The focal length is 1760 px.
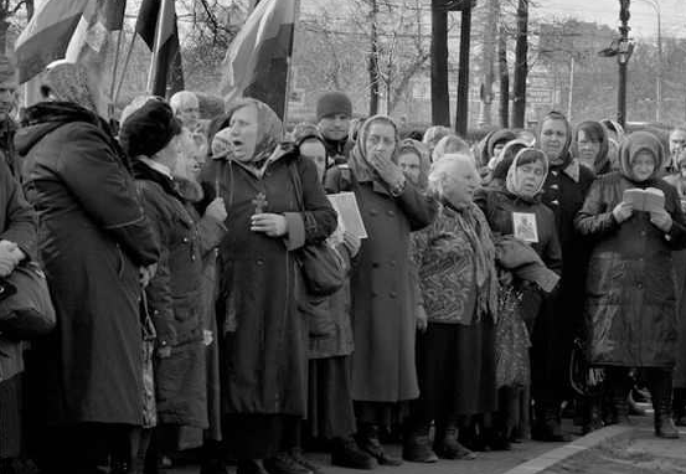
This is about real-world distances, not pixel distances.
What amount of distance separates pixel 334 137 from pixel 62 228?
3.29m

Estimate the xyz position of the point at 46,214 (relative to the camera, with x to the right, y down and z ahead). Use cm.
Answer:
(-128, -10, 755)

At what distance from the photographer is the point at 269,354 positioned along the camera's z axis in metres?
9.14

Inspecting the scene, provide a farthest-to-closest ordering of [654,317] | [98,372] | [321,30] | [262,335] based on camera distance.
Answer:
[321,30], [654,317], [262,335], [98,372]

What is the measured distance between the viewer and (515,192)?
37.4 feet

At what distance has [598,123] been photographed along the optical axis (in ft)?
44.2

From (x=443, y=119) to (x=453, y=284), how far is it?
9.40 m

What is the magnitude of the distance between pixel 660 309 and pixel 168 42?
3.80 metres

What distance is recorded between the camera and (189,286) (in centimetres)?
841

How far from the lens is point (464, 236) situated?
1072 centimetres

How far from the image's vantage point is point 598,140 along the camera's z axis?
1317cm

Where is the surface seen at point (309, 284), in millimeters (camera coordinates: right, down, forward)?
(-180, 257, 9455)

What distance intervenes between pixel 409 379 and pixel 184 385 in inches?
89.2

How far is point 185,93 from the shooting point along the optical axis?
33.2 feet

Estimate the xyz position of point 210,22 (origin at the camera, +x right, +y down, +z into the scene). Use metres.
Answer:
(-1.84, -2.96, 24.31)

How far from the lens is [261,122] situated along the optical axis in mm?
9168

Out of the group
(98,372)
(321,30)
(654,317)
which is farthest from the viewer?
(321,30)

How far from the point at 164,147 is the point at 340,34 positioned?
76.6 ft

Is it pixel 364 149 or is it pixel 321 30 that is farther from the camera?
pixel 321 30

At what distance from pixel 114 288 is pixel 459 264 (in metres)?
3.52

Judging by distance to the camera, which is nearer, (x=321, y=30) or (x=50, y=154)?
(x=50, y=154)

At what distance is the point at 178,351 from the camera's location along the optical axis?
8.32 metres
